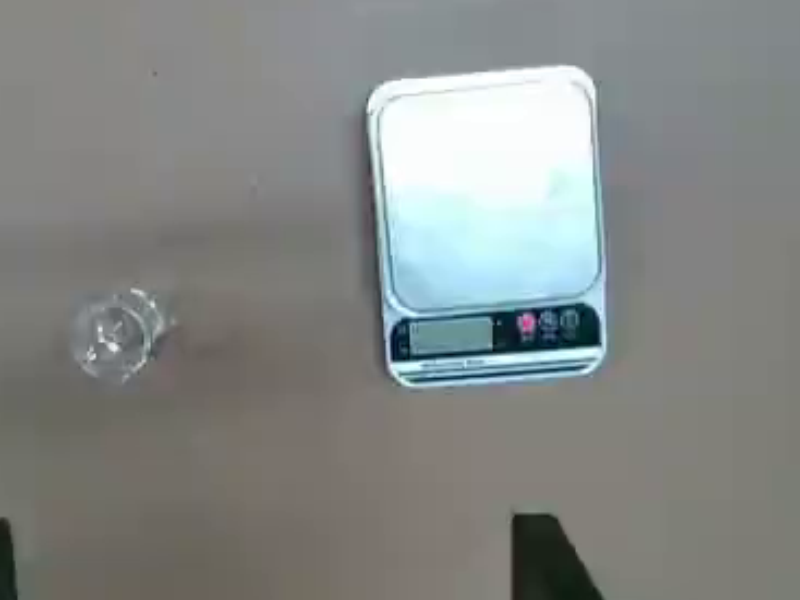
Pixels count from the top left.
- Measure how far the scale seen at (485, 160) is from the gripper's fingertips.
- 40.4cm.
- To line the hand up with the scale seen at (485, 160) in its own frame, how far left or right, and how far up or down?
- 11.3cm to the right; 5.1cm up.
